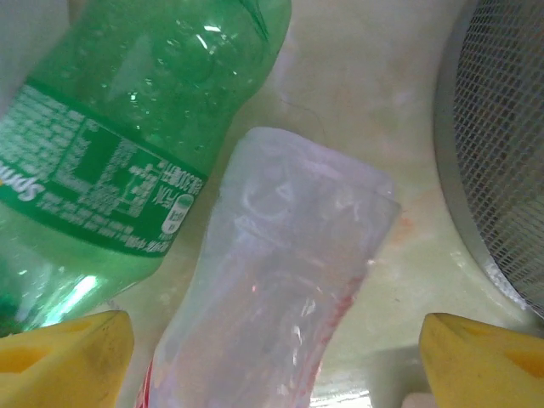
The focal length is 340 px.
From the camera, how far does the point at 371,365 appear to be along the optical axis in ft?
0.49

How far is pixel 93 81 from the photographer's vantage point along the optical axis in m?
0.09

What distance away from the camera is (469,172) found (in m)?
0.14

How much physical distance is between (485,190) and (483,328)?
0.07m

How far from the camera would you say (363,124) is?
0.495 ft

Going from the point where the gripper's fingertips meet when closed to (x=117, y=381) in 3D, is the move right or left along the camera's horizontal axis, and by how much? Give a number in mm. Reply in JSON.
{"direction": "left", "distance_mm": 41}

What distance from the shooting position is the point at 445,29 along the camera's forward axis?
15.4 cm

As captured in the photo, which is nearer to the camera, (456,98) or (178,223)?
(178,223)

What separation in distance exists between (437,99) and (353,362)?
12.6 cm

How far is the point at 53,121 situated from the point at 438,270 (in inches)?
6.19

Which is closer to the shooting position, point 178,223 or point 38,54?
point 178,223

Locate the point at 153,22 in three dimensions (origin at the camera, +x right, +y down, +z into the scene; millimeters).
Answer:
(-33, -50, 91)

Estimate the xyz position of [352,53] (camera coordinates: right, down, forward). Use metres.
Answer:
(0.036, -0.068, 0.151)

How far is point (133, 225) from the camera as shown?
0.309ft

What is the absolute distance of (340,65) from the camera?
150mm

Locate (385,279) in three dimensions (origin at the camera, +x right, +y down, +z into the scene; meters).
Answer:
(0.051, 0.034, 0.151)

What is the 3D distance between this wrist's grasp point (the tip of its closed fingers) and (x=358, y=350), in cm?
7.6

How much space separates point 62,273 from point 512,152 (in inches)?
6.12

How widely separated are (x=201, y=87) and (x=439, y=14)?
0.415 ft

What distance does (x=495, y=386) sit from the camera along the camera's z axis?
0.06 m

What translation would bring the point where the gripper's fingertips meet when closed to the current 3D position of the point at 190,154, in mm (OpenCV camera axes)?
(-25, -44, 3)

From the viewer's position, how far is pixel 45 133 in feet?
0.27

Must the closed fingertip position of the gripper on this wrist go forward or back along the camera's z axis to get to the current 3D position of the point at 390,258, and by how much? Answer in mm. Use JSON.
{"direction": "forward", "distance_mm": 56}

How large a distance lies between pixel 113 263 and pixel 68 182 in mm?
26

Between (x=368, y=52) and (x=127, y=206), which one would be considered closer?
(x=127, y=206)
